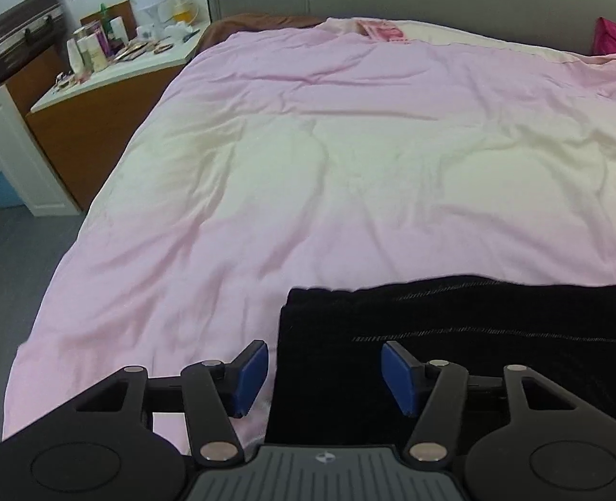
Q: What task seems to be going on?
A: The gripper seems to be handling or folding a garment laid on a bed.
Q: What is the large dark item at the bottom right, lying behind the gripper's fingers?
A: A black piece of clothing
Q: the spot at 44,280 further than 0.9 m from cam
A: yes
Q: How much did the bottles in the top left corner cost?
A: The photo can't tell us what the bottles cost.
